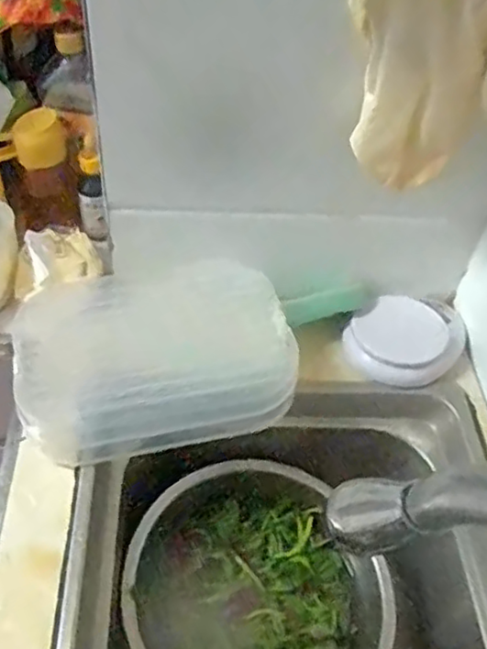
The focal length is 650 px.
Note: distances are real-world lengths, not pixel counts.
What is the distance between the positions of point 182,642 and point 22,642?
7.34 inches

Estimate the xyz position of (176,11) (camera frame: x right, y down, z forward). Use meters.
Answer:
(-0.062, -0.290, 0.576)

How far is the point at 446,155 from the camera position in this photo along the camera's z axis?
62.2 cm

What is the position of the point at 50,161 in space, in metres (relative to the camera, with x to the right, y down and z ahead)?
(-0.244, -0.206, 0.790)

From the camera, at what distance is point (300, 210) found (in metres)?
0.74

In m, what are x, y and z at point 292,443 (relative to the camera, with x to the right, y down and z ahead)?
(0.056, 0.138, 0.776)

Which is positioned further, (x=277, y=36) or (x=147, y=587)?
(x=147, y=587)

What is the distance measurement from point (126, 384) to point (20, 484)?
14.4 cm

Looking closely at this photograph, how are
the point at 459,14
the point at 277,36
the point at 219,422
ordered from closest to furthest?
the point at 459,14 → the point at 277,36 → the point at 219,422

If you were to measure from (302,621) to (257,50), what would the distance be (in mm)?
599

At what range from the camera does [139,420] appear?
66.0 centimetres

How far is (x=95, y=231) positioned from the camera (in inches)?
34.07

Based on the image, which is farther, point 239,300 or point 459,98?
point 239,300

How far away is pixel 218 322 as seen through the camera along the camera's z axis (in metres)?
0.72

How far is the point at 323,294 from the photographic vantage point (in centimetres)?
76.4

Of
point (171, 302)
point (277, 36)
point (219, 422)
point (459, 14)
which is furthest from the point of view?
point (171, 302)

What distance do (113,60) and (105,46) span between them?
18 millimetres

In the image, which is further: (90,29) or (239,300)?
(239,300)

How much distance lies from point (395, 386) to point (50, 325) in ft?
1.31

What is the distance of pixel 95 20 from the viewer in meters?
0.57

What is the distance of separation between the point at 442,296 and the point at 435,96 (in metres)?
0.33

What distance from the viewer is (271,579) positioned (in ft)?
2.49

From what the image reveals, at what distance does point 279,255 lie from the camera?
0.77 meters
